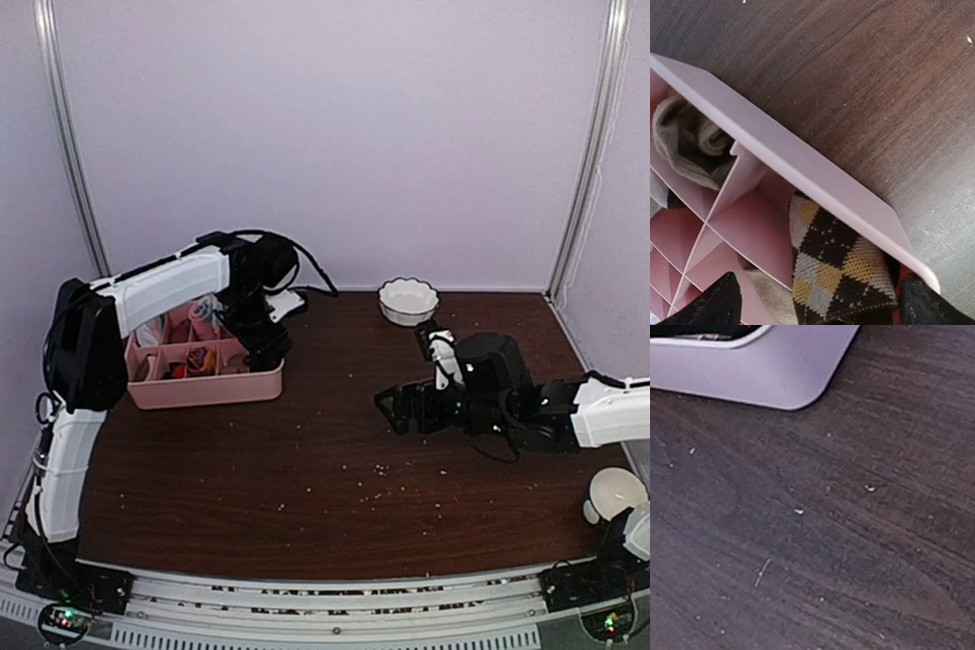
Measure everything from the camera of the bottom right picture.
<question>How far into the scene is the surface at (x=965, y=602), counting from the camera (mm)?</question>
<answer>235</answer>
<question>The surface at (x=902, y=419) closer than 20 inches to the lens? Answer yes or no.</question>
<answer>yes</answer>
